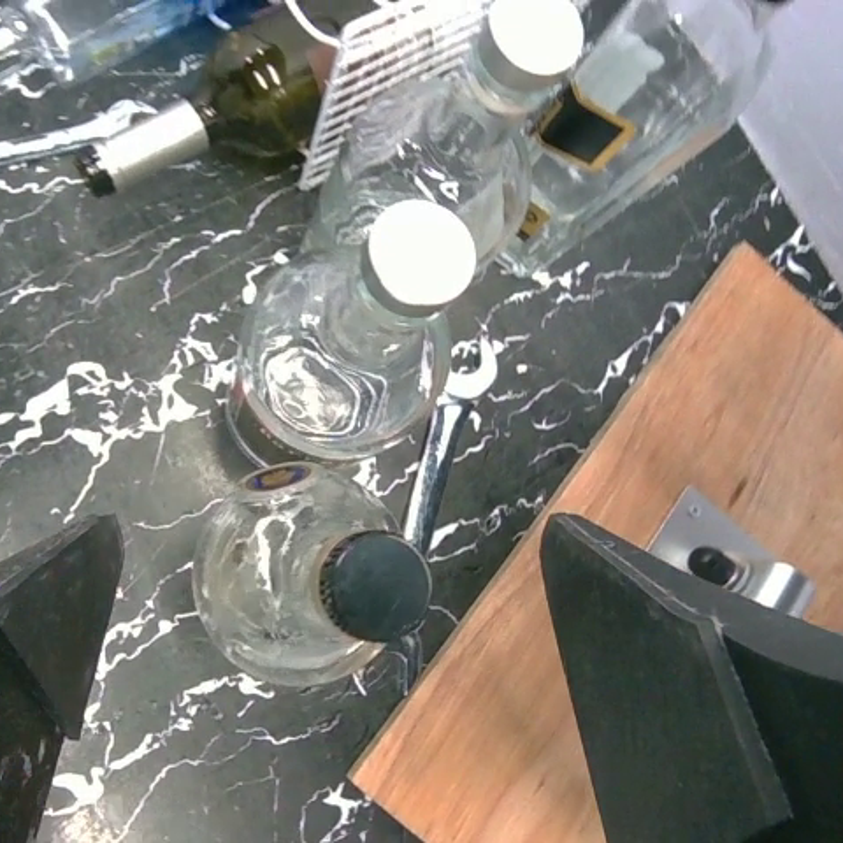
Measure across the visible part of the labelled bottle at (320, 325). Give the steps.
Real size ≈ 8.7 cm
Edge pixels: (250, 307), (449, 360)
Size in pixels = √((449 − 250)² + (360 − 307)²) = 206 px
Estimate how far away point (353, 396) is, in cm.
30.4
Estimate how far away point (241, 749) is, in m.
0.42
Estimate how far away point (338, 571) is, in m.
0.19
